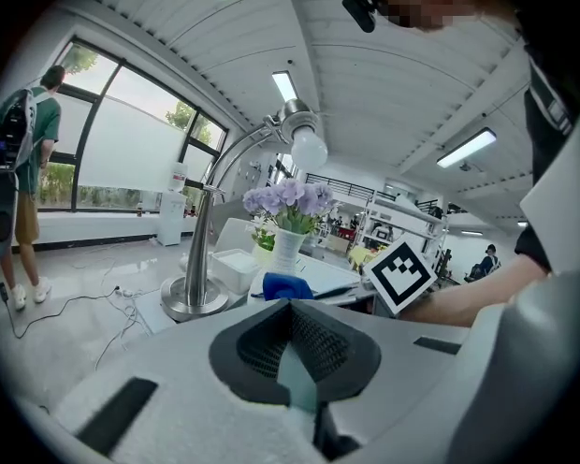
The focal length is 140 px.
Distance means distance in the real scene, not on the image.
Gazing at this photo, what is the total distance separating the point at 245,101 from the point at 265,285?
3.259 m

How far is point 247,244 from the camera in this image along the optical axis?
1.031 m

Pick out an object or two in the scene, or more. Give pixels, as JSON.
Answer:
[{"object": "large windows", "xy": [130, 143]}]

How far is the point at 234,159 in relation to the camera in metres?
0.232

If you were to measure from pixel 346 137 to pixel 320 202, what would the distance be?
124.81 inches

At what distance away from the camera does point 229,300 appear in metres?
0.304

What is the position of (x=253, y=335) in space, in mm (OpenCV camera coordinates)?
(-19, 55, 64)

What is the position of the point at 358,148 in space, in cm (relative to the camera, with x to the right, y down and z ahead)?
(155.4, -188.7, 273.1)

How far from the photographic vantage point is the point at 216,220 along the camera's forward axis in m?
2.434

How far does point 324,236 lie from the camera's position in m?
4.157

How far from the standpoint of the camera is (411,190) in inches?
118.74

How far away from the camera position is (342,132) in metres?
2.365

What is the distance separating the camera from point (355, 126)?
6.806 feet

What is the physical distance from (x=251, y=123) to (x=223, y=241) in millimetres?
3248

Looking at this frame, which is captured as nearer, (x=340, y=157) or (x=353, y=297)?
(x=353, y=297)

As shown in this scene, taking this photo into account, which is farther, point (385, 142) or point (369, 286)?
point (385, 142)

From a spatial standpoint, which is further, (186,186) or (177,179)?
(186,186)

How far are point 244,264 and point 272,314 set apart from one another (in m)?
0.328
